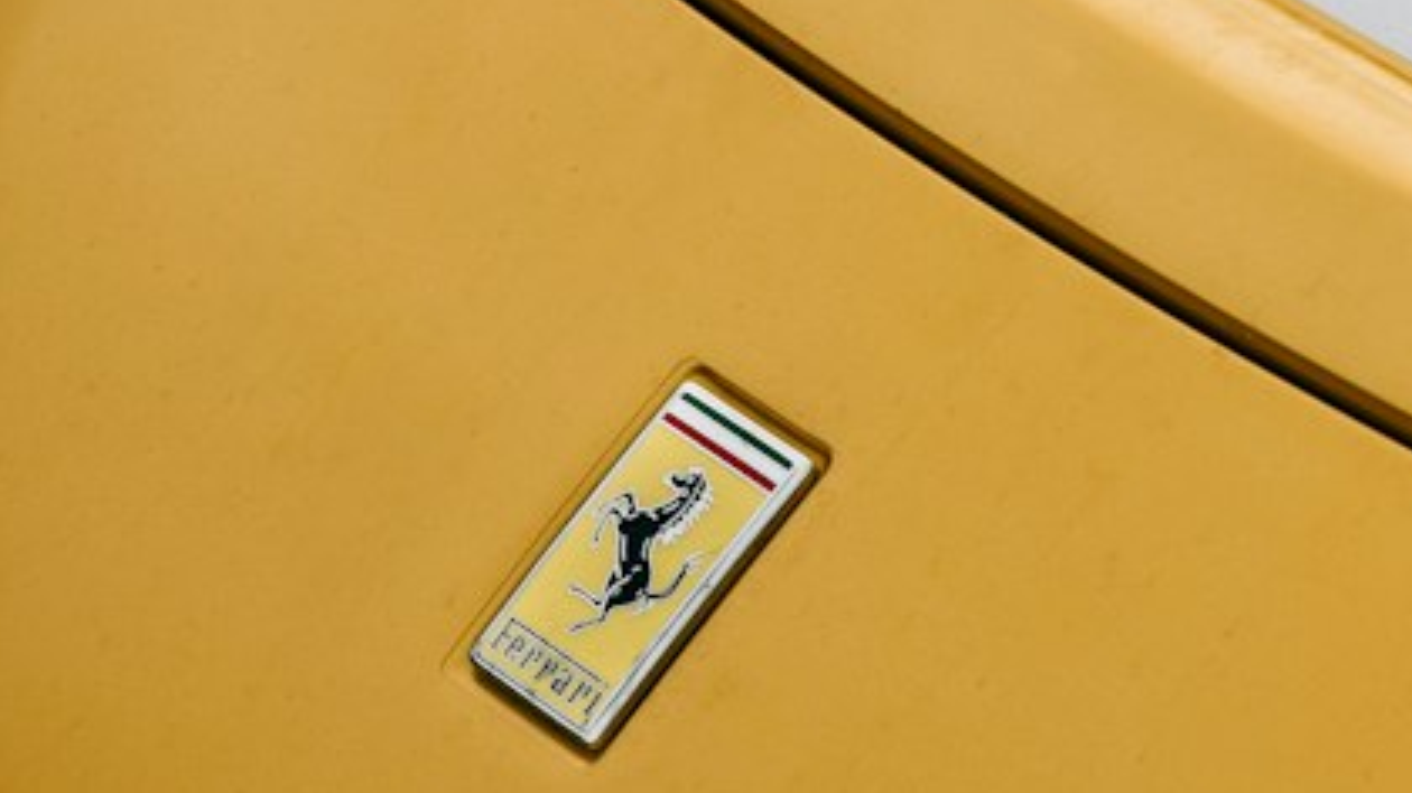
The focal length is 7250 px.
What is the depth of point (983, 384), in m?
1.241
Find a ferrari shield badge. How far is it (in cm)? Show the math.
Location: (640, 562)
Endpoints: (519, 703), (758, 414)
Span in the image = √((758 - 519)² + (703 - 414)²) = 375 px
Real span ≈ 6.4 cm
Depth = focal length × real span / span in the image = 7250 × 6.4 / 375 = 123.7 cm
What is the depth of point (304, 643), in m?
1.259
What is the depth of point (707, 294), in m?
1.256
